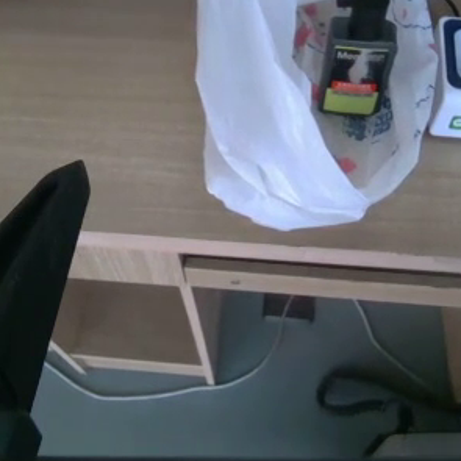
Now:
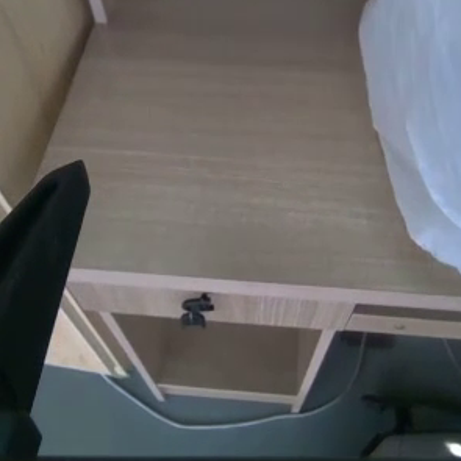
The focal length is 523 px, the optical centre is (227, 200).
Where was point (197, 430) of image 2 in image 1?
[116, 400]
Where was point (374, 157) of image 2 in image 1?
[201, 117]
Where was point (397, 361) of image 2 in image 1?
[316, 336]
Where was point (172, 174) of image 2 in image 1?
[7, 133]
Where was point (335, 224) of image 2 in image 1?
[148, 177]
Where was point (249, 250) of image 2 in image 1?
hidden
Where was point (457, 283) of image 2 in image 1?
[252, 231]
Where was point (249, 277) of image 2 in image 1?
hidden
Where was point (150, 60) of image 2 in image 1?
[11, 31]
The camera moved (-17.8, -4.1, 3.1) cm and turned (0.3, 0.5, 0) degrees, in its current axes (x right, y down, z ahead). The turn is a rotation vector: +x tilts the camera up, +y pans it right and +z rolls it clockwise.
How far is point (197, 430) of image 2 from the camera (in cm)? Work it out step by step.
Same point in image 1: (116, 400)
Lens distortion: small
Corrected for the turn = (116, 400) rotated by (-0.3, -0.5, 0) degrees = (111, 404)
Disparity in x = 111 - 197 = -86 px
Pixels from centre = 111 - 227 = -116 px
Depth = (focal length · move right - pixels from centre · move ahead) / disparity = (523 · (-17.8) - (-116) · 3.1) / (-86) = (-9309.4 - (-359.6)) / (-86) = -8949.8 / (-86) = 104.1 cm
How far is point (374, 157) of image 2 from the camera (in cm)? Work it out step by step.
Same point in image 1: (201, 117)
Lens distortion: small
Corrected for the turn = (201, 117) rotated by (-0.3, -0.5, 0) degrees = (196, 120)
Disparity in x = 196 - 374 = -178 px
Pixels from centre = 196 - 227 = -31 px
Depth = (focal length · move right - pixels from centre · move ahead) / disparity = (523 · (-17.8) - (-31) · 3.1) / (-178) = (-9309.4 - (-96.1)) / (-178) = -9213.3 / (-178) = 51.8 cm
